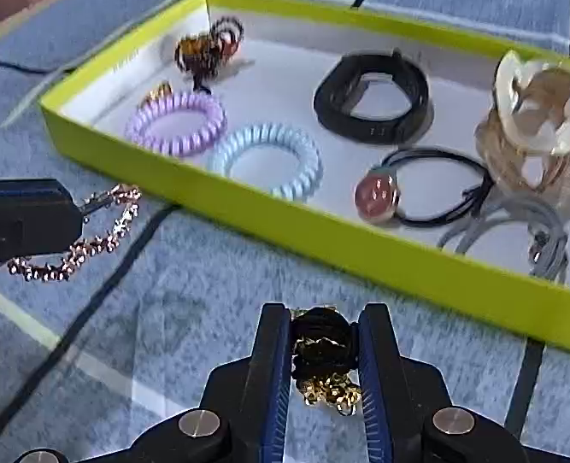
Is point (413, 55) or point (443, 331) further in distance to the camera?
point (413, 55)

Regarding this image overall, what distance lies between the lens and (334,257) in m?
0.20

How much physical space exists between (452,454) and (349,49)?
0.883ft

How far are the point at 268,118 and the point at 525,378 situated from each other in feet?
0.59

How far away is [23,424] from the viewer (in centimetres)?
16.8

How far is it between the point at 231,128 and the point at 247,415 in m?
0.20

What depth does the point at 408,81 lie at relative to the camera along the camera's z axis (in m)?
0.26

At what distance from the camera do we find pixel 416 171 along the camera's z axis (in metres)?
0.23

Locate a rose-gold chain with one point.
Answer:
(85,244)

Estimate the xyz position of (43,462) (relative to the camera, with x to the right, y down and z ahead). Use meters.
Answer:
(-0.038, 0.036, 0.070)

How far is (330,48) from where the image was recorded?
307 mm

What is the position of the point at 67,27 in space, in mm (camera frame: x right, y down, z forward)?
(-187, -167, 393)

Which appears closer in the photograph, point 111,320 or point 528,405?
point 528,405

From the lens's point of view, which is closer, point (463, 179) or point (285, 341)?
point (285, 341)

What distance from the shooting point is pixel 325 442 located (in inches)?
6.26

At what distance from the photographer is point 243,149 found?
25.1cm

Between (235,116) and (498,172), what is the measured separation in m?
0.14

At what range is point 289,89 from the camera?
0.29 metres
